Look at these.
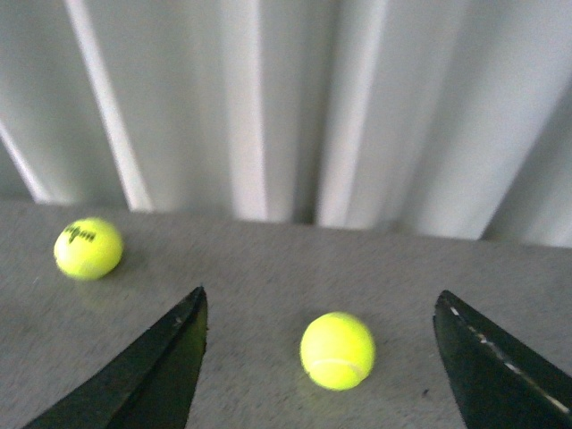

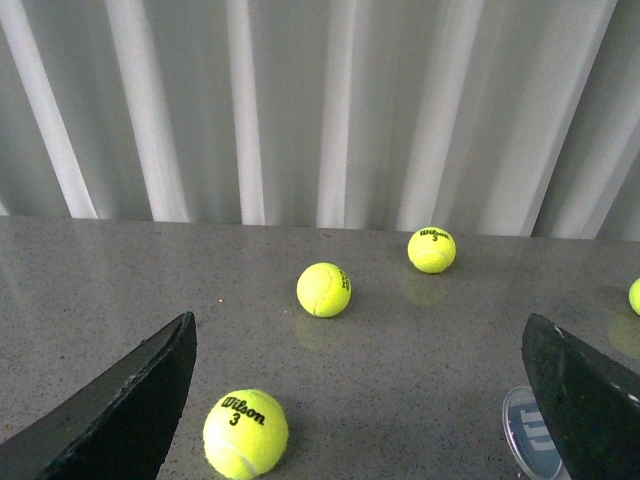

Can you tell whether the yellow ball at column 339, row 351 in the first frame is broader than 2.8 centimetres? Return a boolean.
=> true
